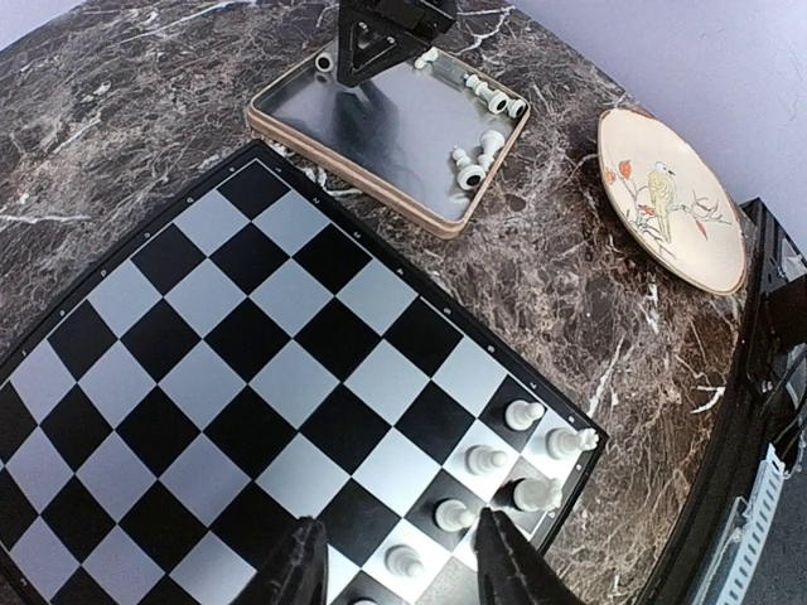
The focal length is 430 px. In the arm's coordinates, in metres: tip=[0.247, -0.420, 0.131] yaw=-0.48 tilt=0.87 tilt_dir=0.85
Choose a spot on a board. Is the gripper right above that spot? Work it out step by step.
Board: pixel (254, 371)
Spot straight below the gripper: (342, 510)
Offset right in the picture ≈ -0.043 m
Offset up in the picture ≈ 0.063 m
Picture right, in the arm's axes = (cos(yaw), sin(yaw)) = (cos(-0.48), sin(-0.48)) = (0.887, -0.462)
Picture up, in the arm's axes = (-sin(yaw), cos(yaw)) = (0.462, 0.887)
Move = offset right × picture right + offset up × picture up = -0.043 × (0.887, -0.462) + 0.063 × (0.462, 0.887) = (-0.009, 0.076) m
New position = tip + move = (0.247, -0.420) + (-0.009, 0.076) = (0.238, -0.344) m
Distance to move = √((-0.009)² + 0.076²) = 0.077 m
Lined up (within 0.02 m)? 0.077 ≥ 0.02, so no
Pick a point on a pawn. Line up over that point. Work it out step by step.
Pawn: pixel (564, 441)
Spot straight below the gripper: (342, 510)
Offset right in the picture ≈ 0.114 m
Offset up in the picture ≈ 0.030 m
Picture right, in the arm's axes = (cos(yaw), sin(yaw)) = (cos(-0.48), sin(-0.48)) = (0.887, -0.462)
Picture up, in the arm's axes = (-sin(yaw), cos(yaw)) = (0.462, 0.887)
Move = offset right × picture right + offset up × picture up = 0.114 × (0.887, -0.462) + 0.030 × (0.462, 0.887) = (0.115, -0.026) m
New position = tip + move = (0.247, -0.420) + (0.115, -0.026) = (0.362, -0.446) m
Distance to move = √(0.115² + (-0.026)²) = 0.118 m
Already lined up (within 0.02 m)? 0.118 ≥ 0.02, so no
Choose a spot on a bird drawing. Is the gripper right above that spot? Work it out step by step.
Bird drawing: pixel (660, 182)
Spot straight below the gripper: (342, 510)
Offset right in the picture ≈ 0.285 m
Offset up in the picture ≈ 0.256 m
Picture right, in the arm's axes = (cos(yaw), sin(yaw)) = (cos(-0.48), sin(-0.48)) = (0.887, -0.462)
Picture up, in the arm's axes = (-sin(yaw), cos(yaw)) = (0.462, 0.887)
Move = offset right × picture right + offset up × picture up = 0.285 × (0.887, -0.462) + 0.256 × (0.462, 0.887) = (0.371, 0.095) m
New position = tip + move = (0.247, -0.420) + (0.371, 0.095) = (0.618, -0.325) m
Distance to move = √(0.371² + 0.095²) = 0.383 m
Lined up (within 0.02 m)? 0.383 ≥ 0.02, so no
